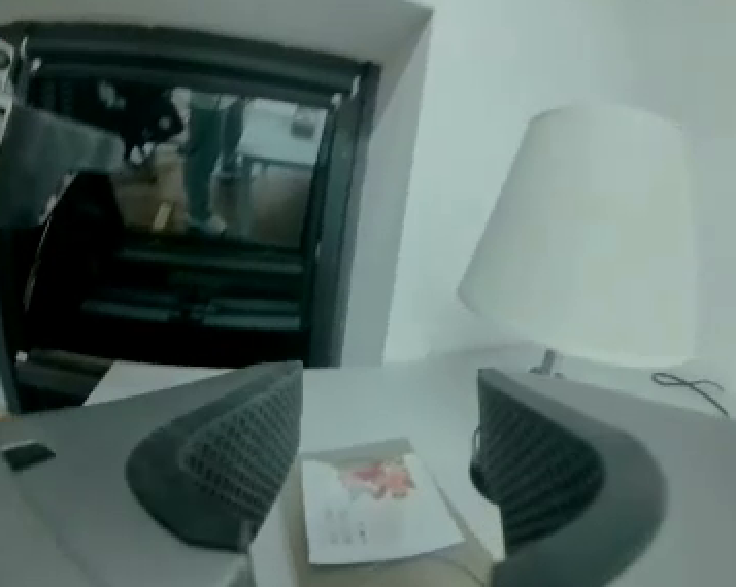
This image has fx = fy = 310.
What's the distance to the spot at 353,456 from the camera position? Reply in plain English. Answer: Estimated at 10.4 inches.
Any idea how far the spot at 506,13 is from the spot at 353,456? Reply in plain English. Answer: I get 28.5 inches.
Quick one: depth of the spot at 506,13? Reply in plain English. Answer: Somewhere near 15.7 inches.
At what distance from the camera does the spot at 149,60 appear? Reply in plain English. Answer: 19.7 inches from the camera.
